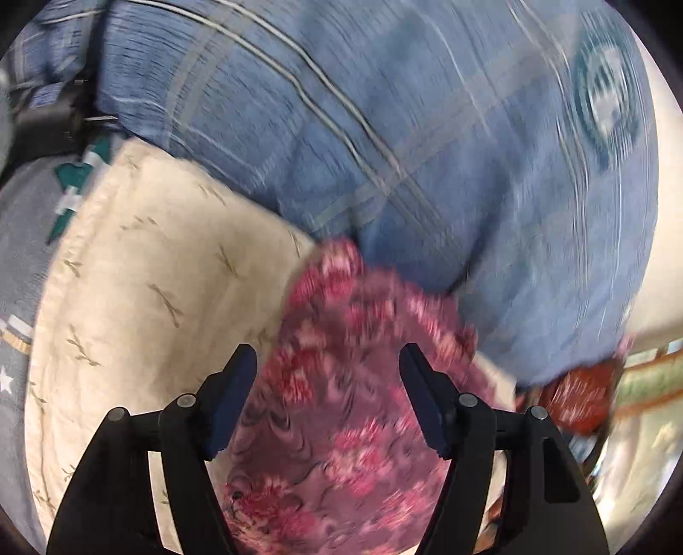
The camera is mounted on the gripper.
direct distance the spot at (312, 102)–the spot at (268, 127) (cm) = 3.1
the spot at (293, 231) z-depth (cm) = 19.8
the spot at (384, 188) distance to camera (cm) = 17.2
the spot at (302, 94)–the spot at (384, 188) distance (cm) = 8.5
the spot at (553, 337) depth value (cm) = 32.4
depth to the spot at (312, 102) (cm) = 13.1
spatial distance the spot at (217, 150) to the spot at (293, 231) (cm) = 8.4
